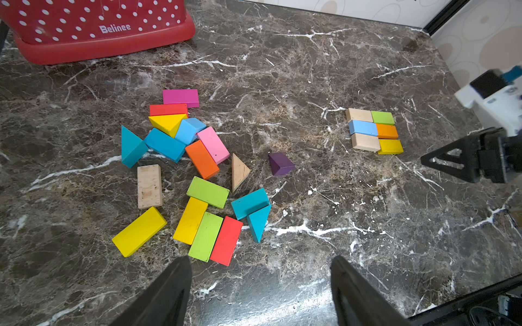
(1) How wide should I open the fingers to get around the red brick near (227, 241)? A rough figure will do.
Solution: ~3cm
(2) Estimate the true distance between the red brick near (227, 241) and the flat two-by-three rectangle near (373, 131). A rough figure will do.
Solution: ~38cm
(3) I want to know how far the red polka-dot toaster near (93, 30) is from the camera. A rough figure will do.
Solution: ~29cm
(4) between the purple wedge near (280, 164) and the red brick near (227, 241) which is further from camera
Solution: The purple wedge
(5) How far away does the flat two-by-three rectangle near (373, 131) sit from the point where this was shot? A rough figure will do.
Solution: ~41cm
